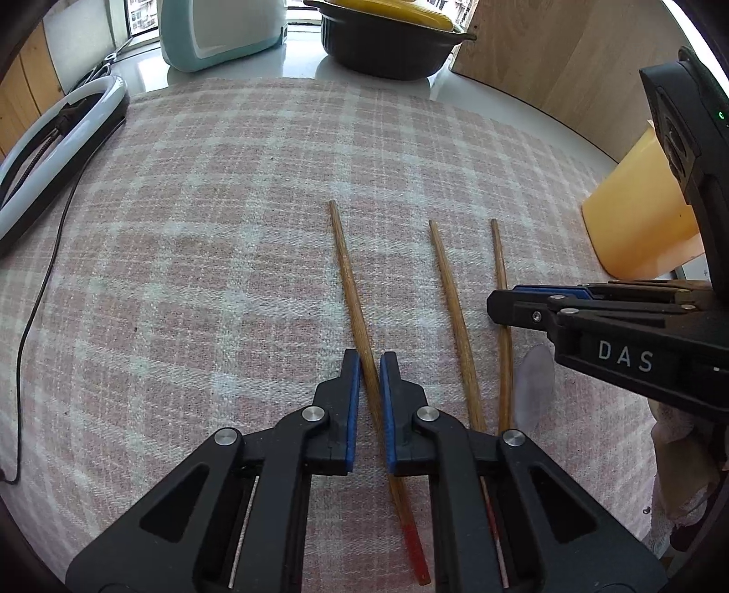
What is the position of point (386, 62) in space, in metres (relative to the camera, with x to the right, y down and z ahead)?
(0.021, -0.234, 0.222)

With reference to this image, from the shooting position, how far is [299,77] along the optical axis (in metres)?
0.21

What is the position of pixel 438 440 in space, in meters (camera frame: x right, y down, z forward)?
(0.020, 0.042, 0.068)

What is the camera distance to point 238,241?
138 millimetres

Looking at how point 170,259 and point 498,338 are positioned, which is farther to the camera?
point 498,338

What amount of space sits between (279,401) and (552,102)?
1.781 ft

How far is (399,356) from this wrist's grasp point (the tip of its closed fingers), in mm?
17

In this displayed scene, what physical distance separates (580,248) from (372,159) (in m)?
0.20

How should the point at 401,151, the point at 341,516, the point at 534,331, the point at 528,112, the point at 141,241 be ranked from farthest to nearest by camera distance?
1. the point at 528,112
2. the point at 401,151
3. the point at 534,331
4. the point at 141,241
5. the point at 341,516

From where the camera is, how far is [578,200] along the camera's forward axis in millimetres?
235

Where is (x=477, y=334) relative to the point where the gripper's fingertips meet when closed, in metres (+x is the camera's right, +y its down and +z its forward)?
(0.062, -0.009, 0.016)

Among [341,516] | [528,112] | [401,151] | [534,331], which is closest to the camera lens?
[341,516]

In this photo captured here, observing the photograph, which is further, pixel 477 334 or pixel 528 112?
pixel 528 112

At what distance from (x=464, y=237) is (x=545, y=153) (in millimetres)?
213

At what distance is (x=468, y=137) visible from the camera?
0.22 metres

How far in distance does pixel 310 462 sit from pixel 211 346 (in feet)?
0.26

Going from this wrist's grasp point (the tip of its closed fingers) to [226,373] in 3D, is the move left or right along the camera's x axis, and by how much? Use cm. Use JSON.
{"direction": "left", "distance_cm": 6.3}

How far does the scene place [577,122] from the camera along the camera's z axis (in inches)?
13.08

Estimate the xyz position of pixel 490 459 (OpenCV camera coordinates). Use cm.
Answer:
(3.5, 4.8, 6.3)

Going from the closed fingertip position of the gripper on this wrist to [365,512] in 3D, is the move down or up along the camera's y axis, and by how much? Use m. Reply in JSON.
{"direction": "down", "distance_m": 0.070}

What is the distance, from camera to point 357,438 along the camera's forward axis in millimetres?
115

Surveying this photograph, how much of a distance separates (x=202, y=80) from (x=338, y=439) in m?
0.33

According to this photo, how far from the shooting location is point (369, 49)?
20.5cm

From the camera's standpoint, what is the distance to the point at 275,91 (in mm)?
197

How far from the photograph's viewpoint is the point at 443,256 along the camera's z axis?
0.16 metres

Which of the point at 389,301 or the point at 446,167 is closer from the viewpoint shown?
the point at 389,301

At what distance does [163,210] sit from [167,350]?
8.7 cm
